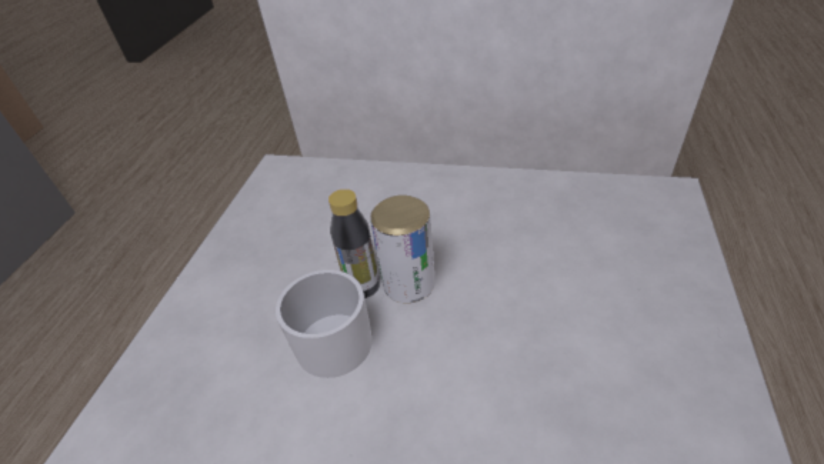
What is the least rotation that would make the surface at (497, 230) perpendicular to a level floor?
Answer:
90°
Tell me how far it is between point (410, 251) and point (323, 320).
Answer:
142 mm
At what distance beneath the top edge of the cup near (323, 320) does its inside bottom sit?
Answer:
73 mm
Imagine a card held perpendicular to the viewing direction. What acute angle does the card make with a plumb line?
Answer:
42°
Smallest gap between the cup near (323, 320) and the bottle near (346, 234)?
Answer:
24 mm
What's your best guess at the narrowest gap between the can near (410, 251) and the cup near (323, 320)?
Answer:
42 mm
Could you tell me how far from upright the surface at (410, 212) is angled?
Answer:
90°
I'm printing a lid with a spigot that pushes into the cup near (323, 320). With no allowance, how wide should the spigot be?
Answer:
82 mm
